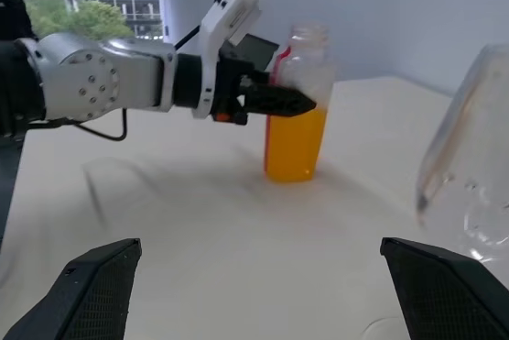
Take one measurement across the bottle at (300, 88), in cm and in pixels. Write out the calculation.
Physical size ≈ 16.4 cm
Edges: (282, 181), (313, 23)
Size in the image = √((313 - 282)² + (181 - 23)²) = 161 px
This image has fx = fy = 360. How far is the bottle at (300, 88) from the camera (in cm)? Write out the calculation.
Distance = focal length × physical size / size in the image = 360 × 16.4 / 161 = 36.7 cm
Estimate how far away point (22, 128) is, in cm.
29.2
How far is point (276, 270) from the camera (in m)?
0.291
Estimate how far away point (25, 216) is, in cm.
35.6
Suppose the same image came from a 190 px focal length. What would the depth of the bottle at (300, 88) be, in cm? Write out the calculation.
Distance = focal length × physical size / size in the image = 190 × 16.4 / 161 = 19.4 cm
